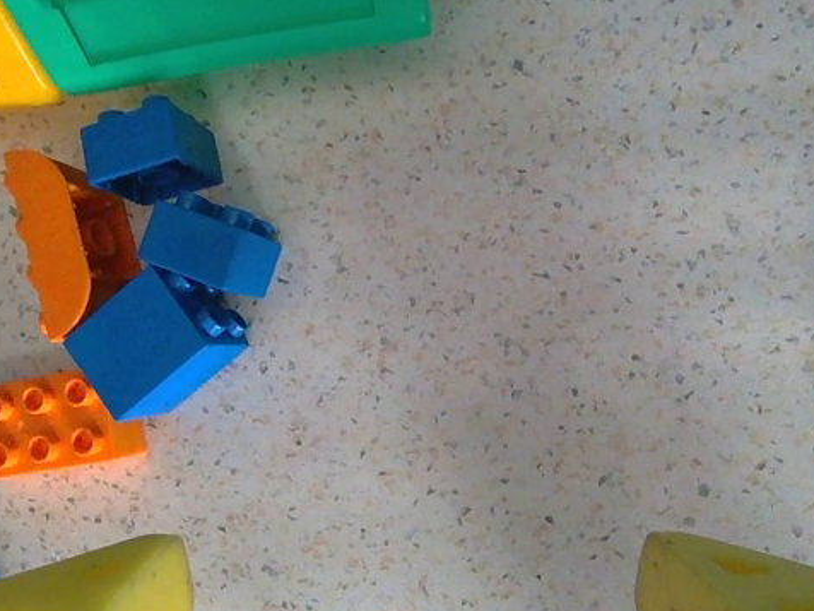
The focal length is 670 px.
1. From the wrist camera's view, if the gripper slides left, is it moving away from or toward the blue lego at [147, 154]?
toward
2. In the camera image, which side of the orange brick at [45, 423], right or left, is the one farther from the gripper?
left
